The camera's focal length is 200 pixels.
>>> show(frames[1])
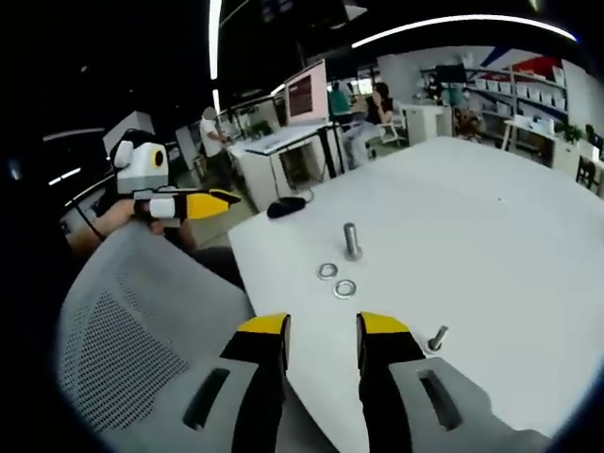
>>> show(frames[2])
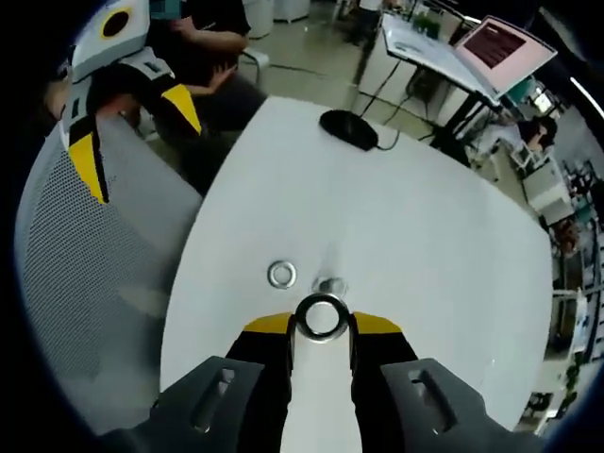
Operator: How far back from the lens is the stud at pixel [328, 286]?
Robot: 18.8 cm
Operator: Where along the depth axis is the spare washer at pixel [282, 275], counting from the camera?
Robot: 24.2 cm
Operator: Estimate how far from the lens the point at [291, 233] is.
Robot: 26.2 cm
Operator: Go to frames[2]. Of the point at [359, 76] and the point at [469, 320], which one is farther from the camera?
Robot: The point at [359, 76]
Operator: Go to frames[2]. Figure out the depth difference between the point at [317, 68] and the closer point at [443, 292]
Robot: 151.3 cm
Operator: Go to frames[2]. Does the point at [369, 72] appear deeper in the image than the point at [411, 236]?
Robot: Yes
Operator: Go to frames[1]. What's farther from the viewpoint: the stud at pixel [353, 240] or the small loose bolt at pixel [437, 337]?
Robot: The stud
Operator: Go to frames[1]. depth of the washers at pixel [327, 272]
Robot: 33.7 cm
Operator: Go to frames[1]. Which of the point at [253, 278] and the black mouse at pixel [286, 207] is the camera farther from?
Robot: The black mouse at pixel [286, 207]
